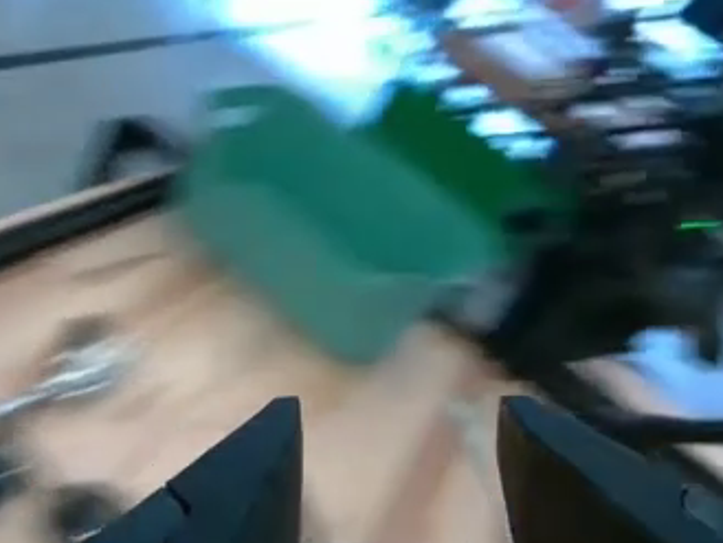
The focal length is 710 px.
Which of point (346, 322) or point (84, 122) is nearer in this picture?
point (346, 322)

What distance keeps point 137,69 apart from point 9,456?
2.73 meters

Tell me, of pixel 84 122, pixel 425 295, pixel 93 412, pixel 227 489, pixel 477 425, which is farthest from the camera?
pixel 84 122

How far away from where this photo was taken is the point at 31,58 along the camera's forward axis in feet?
8.23

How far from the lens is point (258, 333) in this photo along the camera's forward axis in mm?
597

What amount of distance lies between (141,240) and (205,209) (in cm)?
6.1

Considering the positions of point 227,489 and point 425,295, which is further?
point 425,295

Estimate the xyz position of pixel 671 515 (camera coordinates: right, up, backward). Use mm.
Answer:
(30, -23, -68)

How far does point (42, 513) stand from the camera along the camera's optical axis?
0.38 meters

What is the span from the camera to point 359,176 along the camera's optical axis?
2.391 ft

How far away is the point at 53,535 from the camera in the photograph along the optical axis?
0.37 metres

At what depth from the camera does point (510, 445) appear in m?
0.10

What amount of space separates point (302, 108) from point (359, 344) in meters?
0.26

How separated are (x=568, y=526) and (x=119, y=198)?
1.969ft

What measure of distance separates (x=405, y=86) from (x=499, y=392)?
4.653 feet

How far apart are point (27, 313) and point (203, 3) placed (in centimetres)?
372.5

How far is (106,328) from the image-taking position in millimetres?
512

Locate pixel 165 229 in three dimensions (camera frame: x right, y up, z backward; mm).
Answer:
(-178, 37, -644)

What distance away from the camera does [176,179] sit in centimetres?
68.2

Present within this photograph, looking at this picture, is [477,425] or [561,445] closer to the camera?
[561,445]

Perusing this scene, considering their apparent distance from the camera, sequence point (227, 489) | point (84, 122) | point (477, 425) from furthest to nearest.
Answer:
point (84, 122), point (477, 425), point (227, 489)

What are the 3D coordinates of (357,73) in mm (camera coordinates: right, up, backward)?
(-29, 1093, -4009)

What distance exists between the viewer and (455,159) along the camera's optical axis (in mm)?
1959
